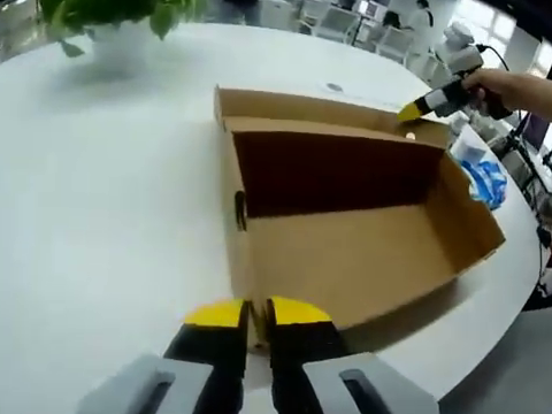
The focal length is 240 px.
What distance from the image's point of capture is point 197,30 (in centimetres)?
66.0

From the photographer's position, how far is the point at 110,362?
0.425 ft

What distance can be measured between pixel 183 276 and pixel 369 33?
4.045 metres

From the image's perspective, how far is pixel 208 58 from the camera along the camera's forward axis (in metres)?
0.492

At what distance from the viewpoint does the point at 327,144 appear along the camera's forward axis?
0.205m

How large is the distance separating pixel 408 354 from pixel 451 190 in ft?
0.696

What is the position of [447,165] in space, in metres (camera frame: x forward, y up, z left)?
(0.265, 0.052, -0.234)

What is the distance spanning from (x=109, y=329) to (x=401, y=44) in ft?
11.862

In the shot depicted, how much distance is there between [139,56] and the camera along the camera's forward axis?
369mm

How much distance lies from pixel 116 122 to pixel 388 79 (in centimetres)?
82.4

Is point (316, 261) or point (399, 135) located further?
point (399, 135)

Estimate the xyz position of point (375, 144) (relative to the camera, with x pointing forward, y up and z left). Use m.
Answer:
(0.222, 0.060, -0.100)

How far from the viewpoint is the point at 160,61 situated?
0.443 m

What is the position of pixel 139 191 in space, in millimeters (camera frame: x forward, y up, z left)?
(232, 15, 146)

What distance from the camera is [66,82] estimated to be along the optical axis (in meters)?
0.341

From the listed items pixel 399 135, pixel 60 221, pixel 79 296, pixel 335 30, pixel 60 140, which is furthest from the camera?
pixel 335 30

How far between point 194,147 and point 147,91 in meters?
0.192

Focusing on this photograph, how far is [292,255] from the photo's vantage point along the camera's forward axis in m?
0.213

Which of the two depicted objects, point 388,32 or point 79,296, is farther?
point 388,32

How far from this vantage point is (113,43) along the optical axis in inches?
12.09

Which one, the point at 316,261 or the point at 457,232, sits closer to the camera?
the point at 316,261

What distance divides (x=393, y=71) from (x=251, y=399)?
1.115m

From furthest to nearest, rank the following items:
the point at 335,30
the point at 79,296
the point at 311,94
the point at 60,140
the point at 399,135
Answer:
the point at 335,30 > the point at 311,94 > the point at 399,135 > the point at 60,140 > the point at 79,296
